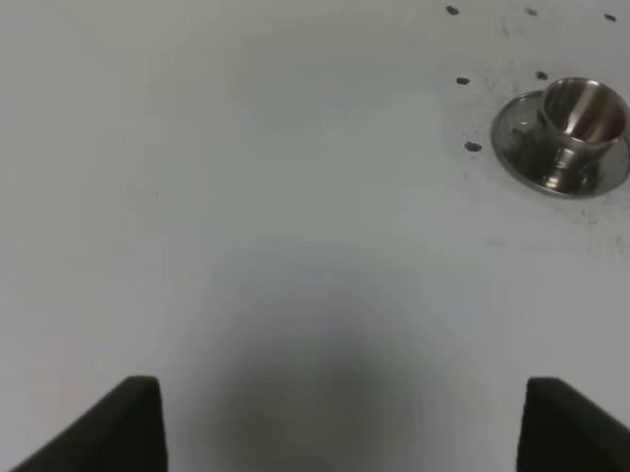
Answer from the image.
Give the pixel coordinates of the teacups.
<582, 109>
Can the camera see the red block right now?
no
